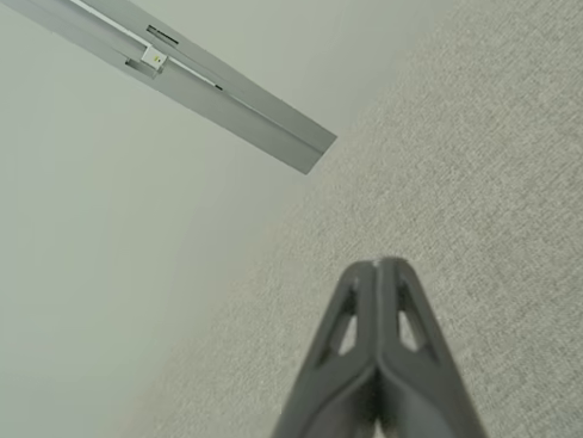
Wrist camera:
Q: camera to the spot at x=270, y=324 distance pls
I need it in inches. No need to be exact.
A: 14
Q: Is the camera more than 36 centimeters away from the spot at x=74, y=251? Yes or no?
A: yes
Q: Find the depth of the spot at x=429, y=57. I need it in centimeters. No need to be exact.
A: 35
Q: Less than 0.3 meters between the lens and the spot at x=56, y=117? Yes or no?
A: no
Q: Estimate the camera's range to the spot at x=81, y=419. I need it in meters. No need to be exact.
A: 1.10
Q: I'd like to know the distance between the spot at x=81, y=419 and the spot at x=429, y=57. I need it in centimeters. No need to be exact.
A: 99
